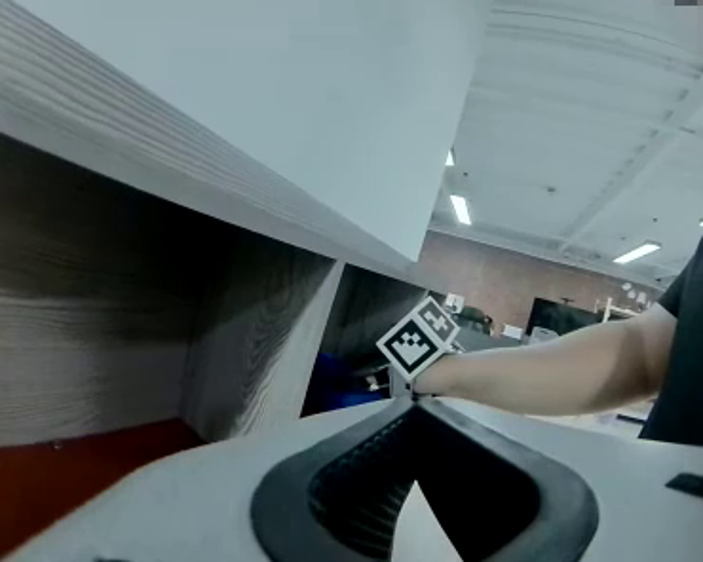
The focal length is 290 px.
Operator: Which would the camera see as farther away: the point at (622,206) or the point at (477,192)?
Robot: the point at (477,192)
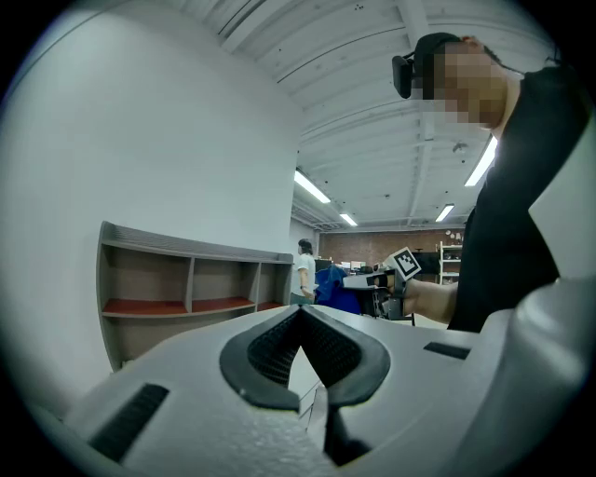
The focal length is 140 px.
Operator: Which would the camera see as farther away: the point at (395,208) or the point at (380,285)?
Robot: the point at (395,208)
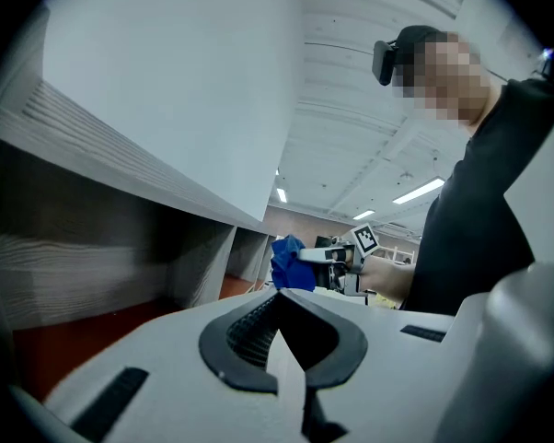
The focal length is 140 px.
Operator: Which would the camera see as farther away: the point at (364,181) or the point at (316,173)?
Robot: the point at (316,173)
